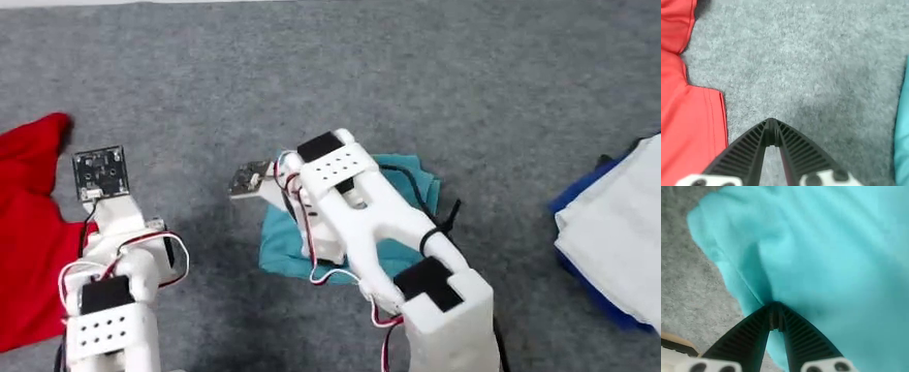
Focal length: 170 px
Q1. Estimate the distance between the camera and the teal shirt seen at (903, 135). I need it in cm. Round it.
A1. Approximately 17 centimeters

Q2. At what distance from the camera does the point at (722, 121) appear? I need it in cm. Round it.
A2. Approximately 18 centimeters

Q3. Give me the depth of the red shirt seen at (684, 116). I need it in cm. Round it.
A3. Approximately 18 centimeters

